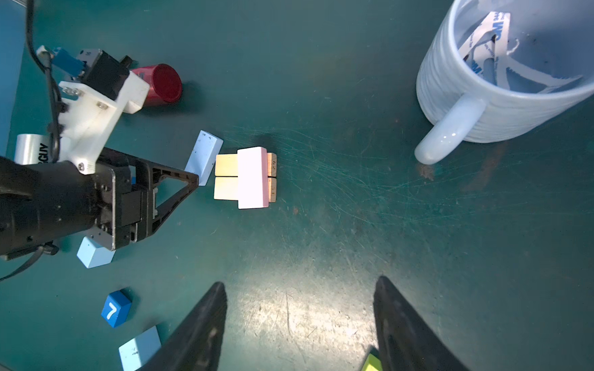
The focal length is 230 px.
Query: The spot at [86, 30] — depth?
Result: 40.1 cm
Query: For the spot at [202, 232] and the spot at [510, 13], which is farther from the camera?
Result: the spot at [202, 232]
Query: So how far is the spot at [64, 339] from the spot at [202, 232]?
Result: 30.4 cm
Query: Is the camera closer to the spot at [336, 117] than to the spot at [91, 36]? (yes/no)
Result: yes
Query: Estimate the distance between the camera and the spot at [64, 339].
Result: 37.0 cm
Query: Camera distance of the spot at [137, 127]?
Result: 34.1 cm
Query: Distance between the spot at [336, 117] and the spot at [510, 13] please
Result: 15.6 cm
